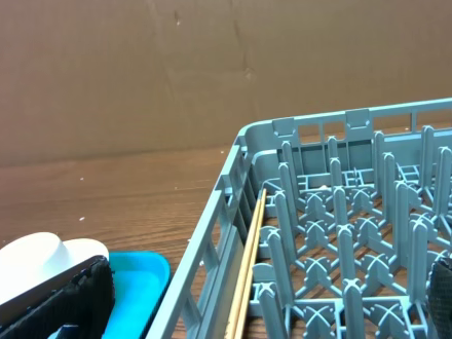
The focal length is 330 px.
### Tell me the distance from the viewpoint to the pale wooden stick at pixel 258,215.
~378 mm

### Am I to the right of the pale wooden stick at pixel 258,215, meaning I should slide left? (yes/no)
yes

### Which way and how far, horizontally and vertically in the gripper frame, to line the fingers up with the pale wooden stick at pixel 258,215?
left by 15 mm / down by 150 mm

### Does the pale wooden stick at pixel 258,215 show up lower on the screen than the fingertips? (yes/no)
no

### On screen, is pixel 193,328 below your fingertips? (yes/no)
yes

